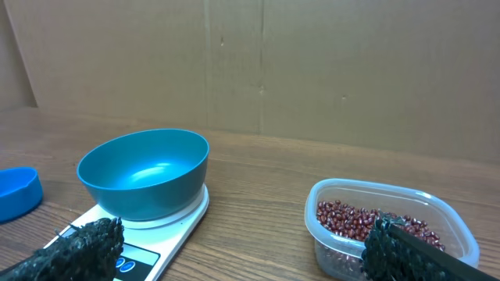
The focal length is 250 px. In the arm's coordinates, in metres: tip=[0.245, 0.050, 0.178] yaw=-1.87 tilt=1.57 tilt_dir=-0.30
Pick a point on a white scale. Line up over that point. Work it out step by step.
White scale: pixel (155, 237)
Spot straight below the gripper: below the picture
Gap right in the picture ≈ -0.115 m
Gap up in the picture ≈ 0.160 m
Picture right, in the arm's axes = (cos(yaw), sin(yaw)) = (cos(-1.87), sin(-1.87)) = (-0.295, -0.956)
Picture up, in the arm's axes = (-sin(yaw), cos(yaw)) = (0.956, -0.295)
Move = gap right · picture right + gap up · picture up = -0.115 · (-0.295, -0.956) + 0.160 · (0.956, -0.295) = (0.187, 0.063) m
Target = tip + move = (0.245, 0.050) + (0.187, 0.063) = (0.432, 0.113) m
Length of the move = √(0.187² + 0.063²) = 0.197 m
Lined up before moving (within 0.02 m)? 0.197 ≥ 0.02, so no
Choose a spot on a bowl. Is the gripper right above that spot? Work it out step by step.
Bowl: pixel (141, 172)
Spot straight below the gripper: below the picture
Gap right in the picture ≈ -0.172 m
Gap up in the picture ≈ 0.272 m
Picture right, in the arm's axes = (cos(yaw), sin(yaw)) = (cos(-1.87), sin(-1.87)) = (-0.295, -0.956)
Picture up, in the arm's axes = (-sin(yaw), cos(yaw)) = (0.956, -0.295)
Move = gap right · picture right + gap up · picture up = -0.172 · (-0.295, -0.956) + 0.272 · (0.956, -0.295) = (0.311, 0.084) m
Target = tip + move = (0.245, 0.050) + (0.311, 0.084) = (0.556, 0.134) m
Length of the move = √(0.311² + 0.084²) = 0.322 m
Lined up (within 0.02 m)? 0.322 ≥ 0.02, so no
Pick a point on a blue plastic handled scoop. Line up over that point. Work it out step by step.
Blue plastic handled scoop: pixel (21, 193)
Spot straight below the gripper: below the picture
Gap right in the picture ≈ -0.333 m
Gap up in the picture ≈ 0.226 m
Picture right, in the arm's axes = (cos(yaw), sin(yaw)) = (cos(-1.87), sin(-1.87)) = (-0.295, -0.956)
Picture up, in the arm's axes = (-sin(yaw), cos(yaw)) = (0.956, -0.295)
Move = gap right · picture right + gap up · picture up = -0.333 · (-0.295, -0.956) + 0.226 · (0.956, -0.295) = (0.314, 0.252) m
Target = tip + move = (0.245, 0.050) + (0.314, 0.252) = (0.559, 0.302) m
Length of the move = √(0.314² + 0.252²) = 0.403 m
Lined up before moving (within 0.02 m)? 0.403 ≥ 0.02, so no
